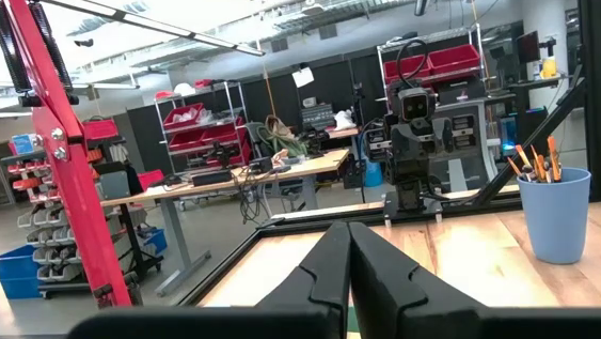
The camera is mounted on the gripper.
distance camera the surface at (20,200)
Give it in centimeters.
550.8 cm.

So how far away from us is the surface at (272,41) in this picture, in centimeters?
535.5 cm.

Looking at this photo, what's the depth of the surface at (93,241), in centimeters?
27.4 cm.

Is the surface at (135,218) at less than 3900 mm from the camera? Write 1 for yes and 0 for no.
1

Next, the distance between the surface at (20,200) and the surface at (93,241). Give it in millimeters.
6700 mm.

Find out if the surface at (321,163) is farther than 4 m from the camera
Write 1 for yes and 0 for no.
0

